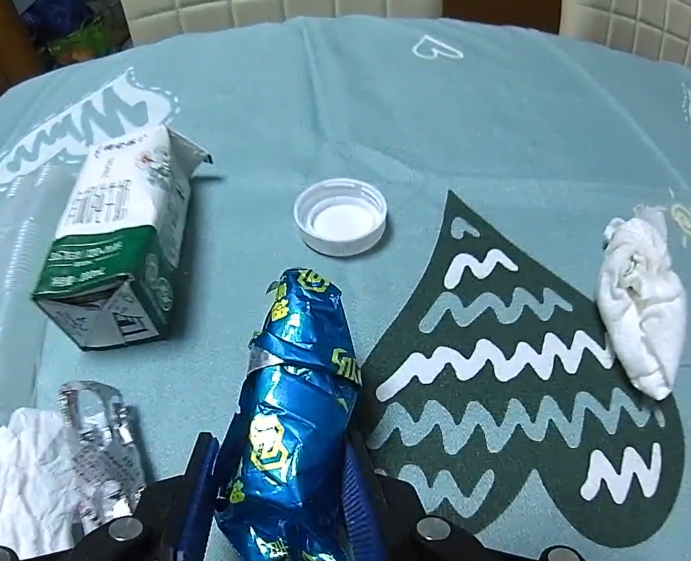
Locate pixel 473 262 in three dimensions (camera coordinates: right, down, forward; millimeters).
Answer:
(55, -9, 185)

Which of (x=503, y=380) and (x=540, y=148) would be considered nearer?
(x=503, y=380)

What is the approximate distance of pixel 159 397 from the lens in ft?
0.484

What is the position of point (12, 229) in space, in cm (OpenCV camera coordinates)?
(-17.3, -3.4, 18.5)

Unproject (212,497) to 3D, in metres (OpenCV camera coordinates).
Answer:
(-0.030, 0.049, 0.089)

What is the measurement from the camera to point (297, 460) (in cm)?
9.2

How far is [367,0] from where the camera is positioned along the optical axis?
458 mm

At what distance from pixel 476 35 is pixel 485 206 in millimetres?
255

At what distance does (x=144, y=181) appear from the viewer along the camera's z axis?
6.51 inches

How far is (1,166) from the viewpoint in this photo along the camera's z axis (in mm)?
263

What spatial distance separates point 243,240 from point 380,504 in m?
0.141

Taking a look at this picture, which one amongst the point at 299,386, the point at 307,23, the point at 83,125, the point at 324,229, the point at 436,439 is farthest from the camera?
the point at 307,23

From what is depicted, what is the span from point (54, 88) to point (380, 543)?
48.2 cm

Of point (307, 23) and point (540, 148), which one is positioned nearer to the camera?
point (540, 148)

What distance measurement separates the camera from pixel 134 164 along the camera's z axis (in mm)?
170

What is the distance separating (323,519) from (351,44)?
0.352 meters

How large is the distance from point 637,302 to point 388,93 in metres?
0.200

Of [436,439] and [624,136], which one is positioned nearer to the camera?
[436,439]

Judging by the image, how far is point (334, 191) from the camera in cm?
19.9

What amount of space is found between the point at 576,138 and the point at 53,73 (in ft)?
1.687

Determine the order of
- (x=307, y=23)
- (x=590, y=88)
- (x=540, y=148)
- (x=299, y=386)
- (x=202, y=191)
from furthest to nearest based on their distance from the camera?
(x=307, y=23) → (x=590, y=88) → (x=540, y=148) → (x=202, y=191) → (x=299, y=386)

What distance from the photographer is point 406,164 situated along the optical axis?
22.7 cm

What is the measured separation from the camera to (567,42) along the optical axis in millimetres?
374
